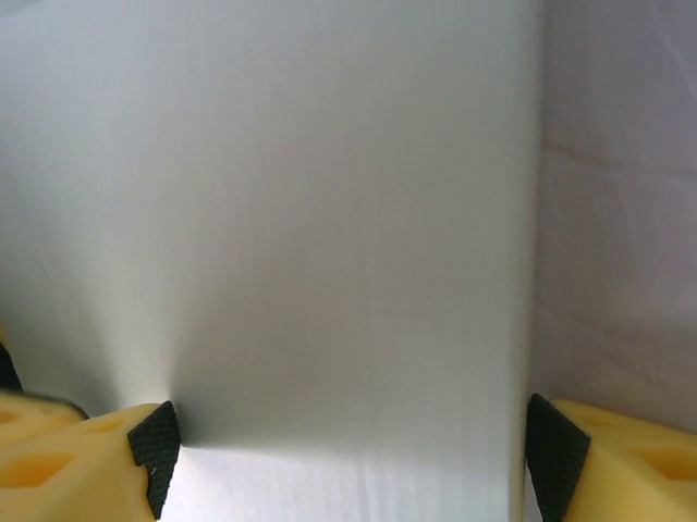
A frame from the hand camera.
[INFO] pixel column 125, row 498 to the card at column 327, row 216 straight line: 6.2 centimeters
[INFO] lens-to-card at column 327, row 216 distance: 8.7 centimeters
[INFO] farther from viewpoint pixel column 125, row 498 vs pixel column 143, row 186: pixel column 143, row 186
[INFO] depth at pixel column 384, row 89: 7.9 centimeters
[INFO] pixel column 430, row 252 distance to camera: 8.3 centimeters
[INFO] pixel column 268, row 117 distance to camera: 8.5 centimeters
